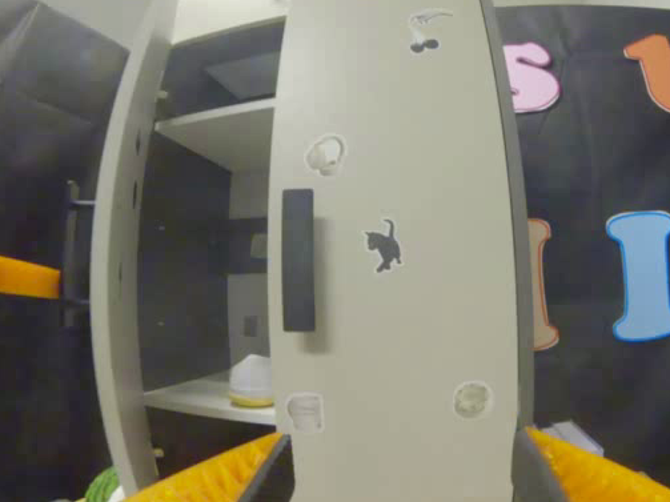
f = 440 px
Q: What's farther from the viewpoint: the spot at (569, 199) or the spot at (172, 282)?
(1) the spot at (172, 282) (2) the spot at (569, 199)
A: (2) the spot at (569, 199)
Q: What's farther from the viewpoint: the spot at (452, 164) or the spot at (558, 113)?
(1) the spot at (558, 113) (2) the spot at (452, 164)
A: (1) the spot at (558, 113)
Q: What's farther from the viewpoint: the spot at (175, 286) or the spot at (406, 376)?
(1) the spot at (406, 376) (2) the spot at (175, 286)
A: (2) the spot at (175, 286)
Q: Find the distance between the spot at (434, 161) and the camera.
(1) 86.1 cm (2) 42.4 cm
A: (2) 42.4 cm
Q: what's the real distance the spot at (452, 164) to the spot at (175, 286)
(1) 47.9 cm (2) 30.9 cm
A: (1) 47.9 cm
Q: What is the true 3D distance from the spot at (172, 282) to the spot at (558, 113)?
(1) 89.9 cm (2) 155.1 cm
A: (1) 89.9 cm
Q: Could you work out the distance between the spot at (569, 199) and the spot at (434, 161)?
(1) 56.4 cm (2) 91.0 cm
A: (1) 56.4 cm
